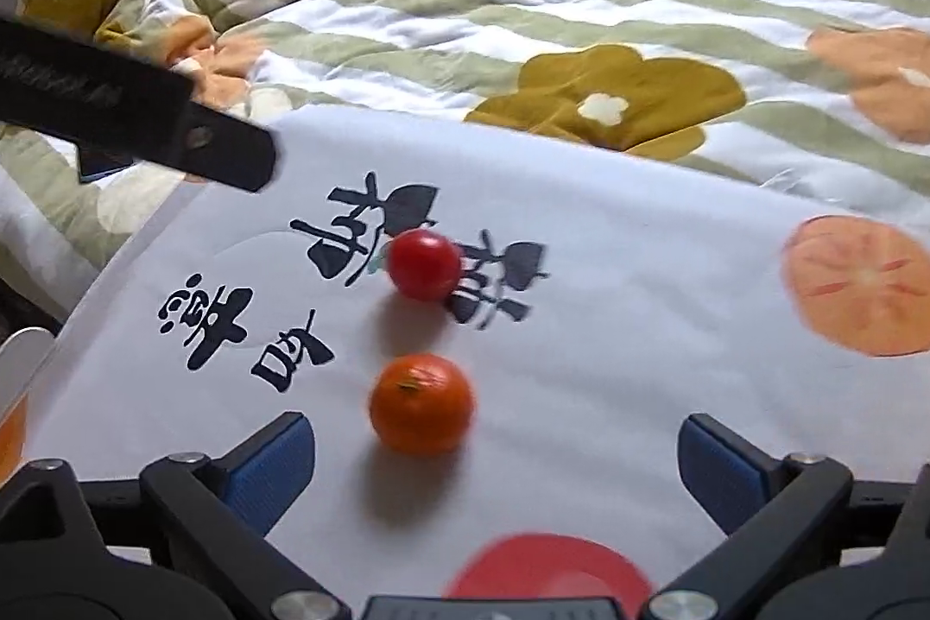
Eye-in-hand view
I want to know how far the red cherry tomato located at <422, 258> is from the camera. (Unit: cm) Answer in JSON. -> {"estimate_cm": 26.1}
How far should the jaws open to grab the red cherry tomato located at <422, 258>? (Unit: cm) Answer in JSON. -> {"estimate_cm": 3.2}
